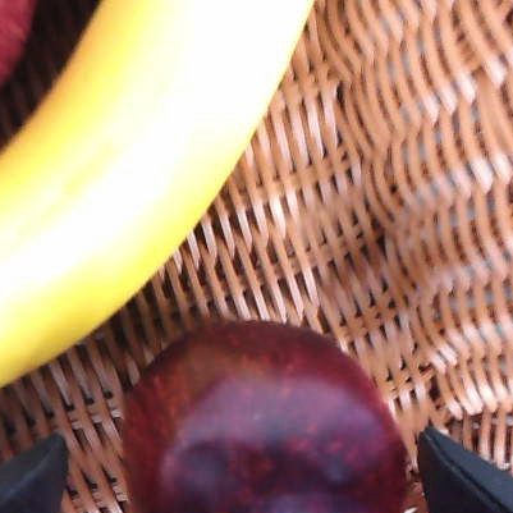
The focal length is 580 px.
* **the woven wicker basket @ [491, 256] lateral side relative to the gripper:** right
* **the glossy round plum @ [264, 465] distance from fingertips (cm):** 1.9
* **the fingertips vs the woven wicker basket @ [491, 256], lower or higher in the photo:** lower
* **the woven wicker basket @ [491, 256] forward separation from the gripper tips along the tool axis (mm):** 32
